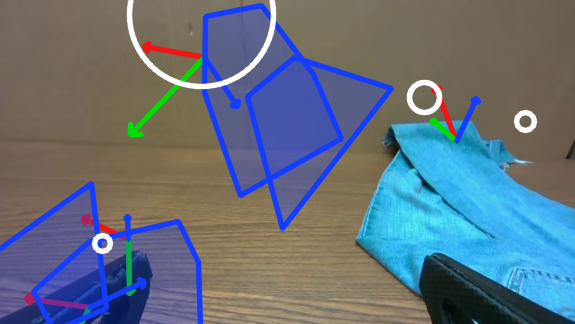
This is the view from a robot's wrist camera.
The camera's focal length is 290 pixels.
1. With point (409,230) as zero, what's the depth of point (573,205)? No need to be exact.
6 cm
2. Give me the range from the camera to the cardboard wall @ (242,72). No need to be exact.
57 cm
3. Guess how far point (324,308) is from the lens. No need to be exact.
29 cm
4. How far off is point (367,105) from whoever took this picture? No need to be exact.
58 cm
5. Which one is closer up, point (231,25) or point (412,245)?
point (412,245)
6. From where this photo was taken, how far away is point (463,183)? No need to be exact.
48 cm
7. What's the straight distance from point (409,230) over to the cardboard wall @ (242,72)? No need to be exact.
41 cm
